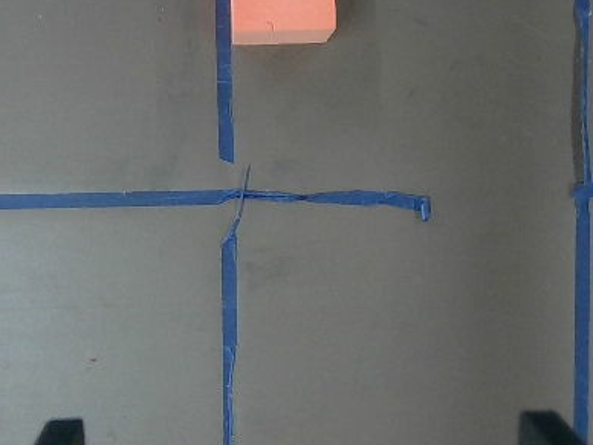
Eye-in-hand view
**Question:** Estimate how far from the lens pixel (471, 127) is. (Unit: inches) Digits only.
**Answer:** 18.9

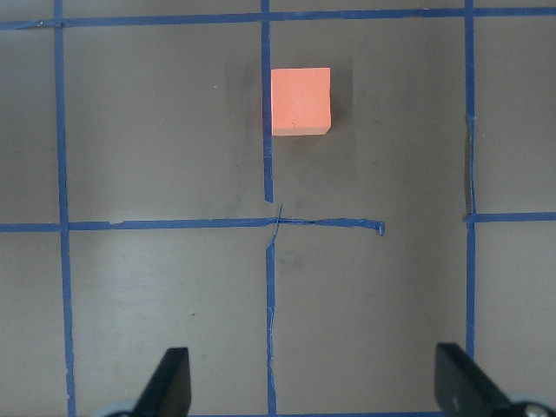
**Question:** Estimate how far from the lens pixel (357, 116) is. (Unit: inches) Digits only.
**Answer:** 18.6

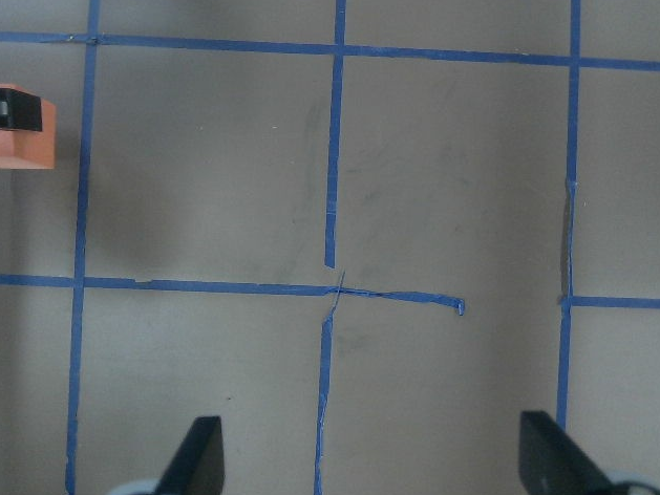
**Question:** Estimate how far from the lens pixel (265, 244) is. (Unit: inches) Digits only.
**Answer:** 18.9

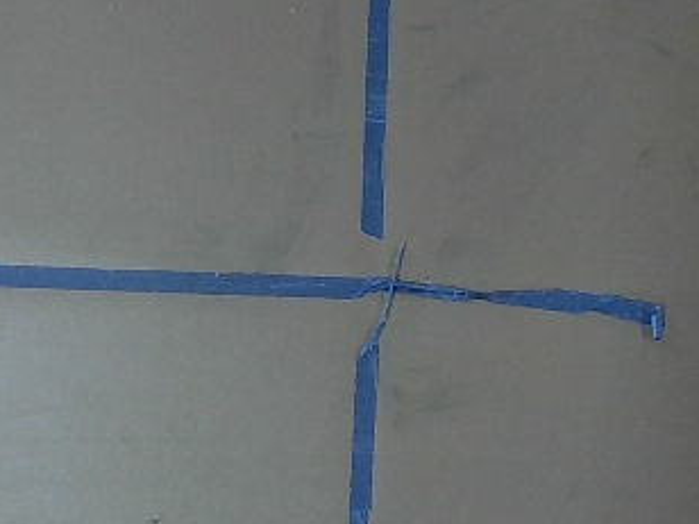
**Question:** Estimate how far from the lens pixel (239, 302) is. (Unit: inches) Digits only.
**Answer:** 19.1

